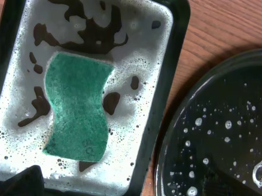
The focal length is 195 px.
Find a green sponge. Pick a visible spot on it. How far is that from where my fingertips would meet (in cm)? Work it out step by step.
Where the fingertips would meet: at (122, 176), depth ≈ 9.5 cm
Green sponge: at (78, 107), depth ≈ 21.7 cm
Ahead = object depth − fingertip depth = 21.7 − 9.5 = 12.2 cm
Right of the fingertips ≈ -5.1 cm
Down from the fingertips ≈ -3.4 cm
Distance = √(ahead² + right² + down²) = √(12.2² + (-5.1)² + (-3.4)²) = 13.7 cm
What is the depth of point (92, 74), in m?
0.217
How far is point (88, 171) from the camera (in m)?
0.243
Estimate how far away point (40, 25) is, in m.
0.217
